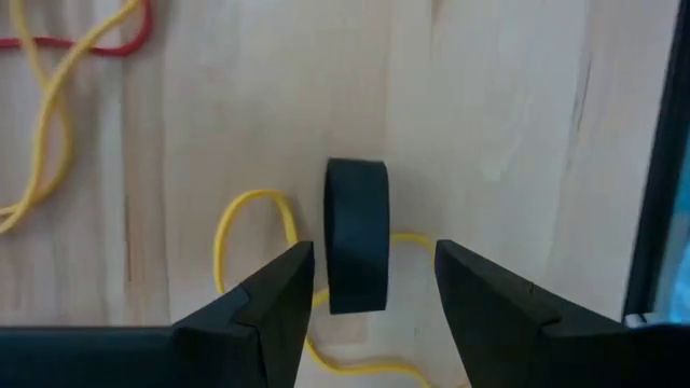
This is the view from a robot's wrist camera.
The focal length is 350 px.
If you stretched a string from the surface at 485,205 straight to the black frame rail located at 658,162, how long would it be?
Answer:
9.9 centimeters
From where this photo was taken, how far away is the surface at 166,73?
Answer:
11.1 centimeters
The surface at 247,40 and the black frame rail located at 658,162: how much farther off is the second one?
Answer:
5.5 centimeters
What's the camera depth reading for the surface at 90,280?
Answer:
11.5 centimeters
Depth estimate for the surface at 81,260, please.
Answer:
11.3 centimeters
